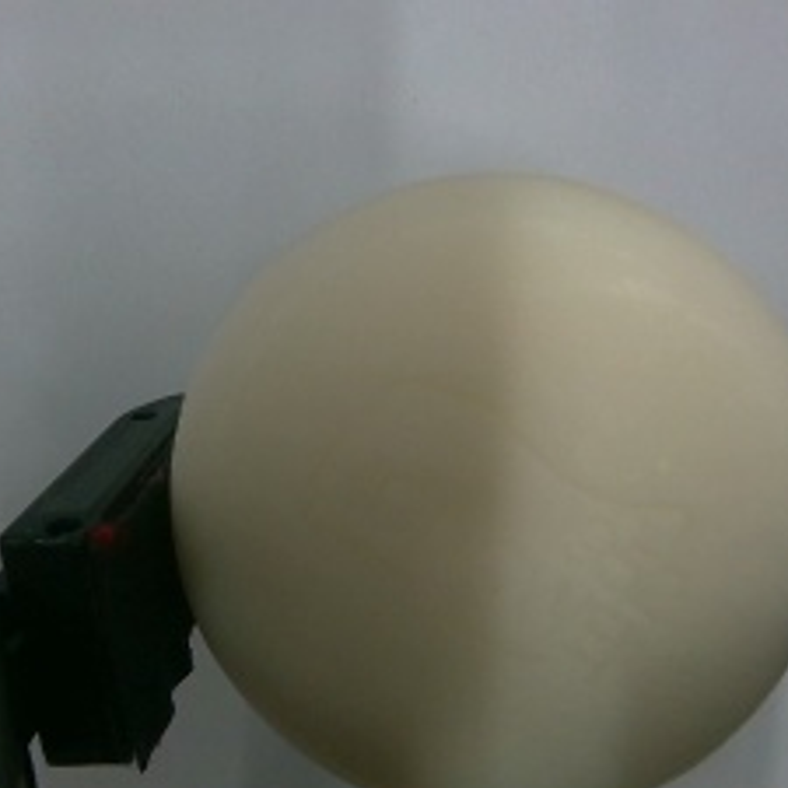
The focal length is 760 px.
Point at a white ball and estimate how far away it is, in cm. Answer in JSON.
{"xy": [506, 471], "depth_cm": 6.3}
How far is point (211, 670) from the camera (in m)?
0.112
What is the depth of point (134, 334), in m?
0.110
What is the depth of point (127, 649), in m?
0.071
